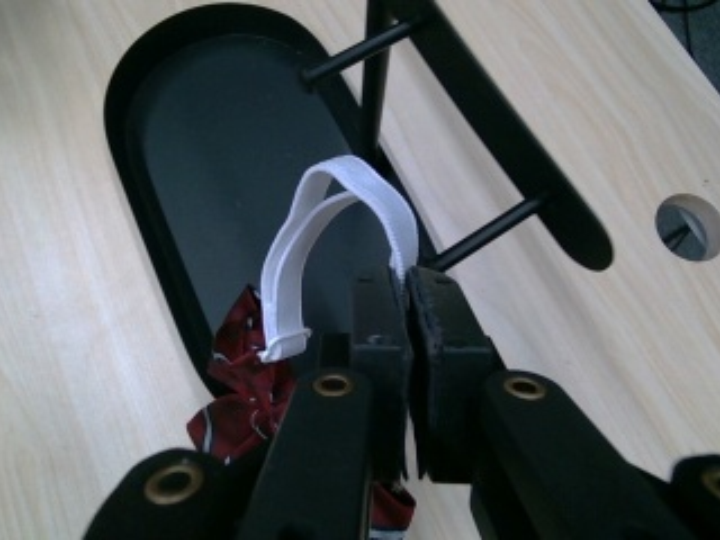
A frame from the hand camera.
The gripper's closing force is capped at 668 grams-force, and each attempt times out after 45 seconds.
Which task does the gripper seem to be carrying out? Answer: It seems to be picking up or placing a bow tie by its strap at the black tray.
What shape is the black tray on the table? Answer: It is a long oval with rounded ends.
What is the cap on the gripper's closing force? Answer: The closing force is capped at 668 grams-force.
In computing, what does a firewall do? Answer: It monitors and filters network traffic according to security rules.
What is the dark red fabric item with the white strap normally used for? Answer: Wearing around the neck
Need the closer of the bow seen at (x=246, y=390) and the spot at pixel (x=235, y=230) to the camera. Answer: The bow seen at (x=246, y=390).
